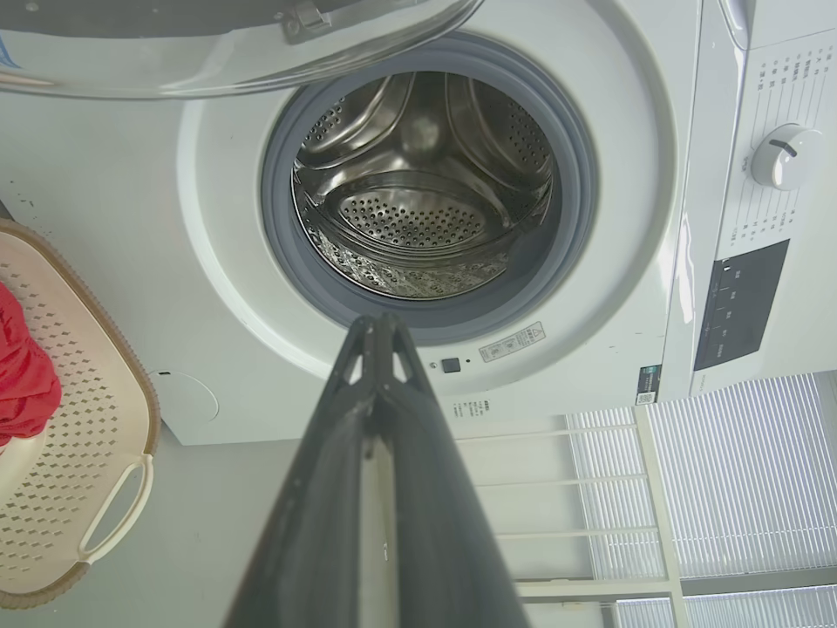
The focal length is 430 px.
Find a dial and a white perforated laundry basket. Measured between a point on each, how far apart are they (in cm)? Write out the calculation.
Dial: at (785, 158), depth ≈ 36.0 cm
White perforated laundry basket: at (18, 559), depth ≈ 37.3 cm
Gap across the image ≈ 78.3 cm
Depth gap = 37.3 − 36.0 = 1.3 cm
Total distance = √(gap across the image² + depth gap²) = √(78.3² + 1.3²) = 78.3 cm
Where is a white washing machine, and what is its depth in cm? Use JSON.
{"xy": [608, 145], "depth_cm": 38.8}
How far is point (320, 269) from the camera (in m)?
0.52
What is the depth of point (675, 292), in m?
0.46
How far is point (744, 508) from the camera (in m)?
1.52
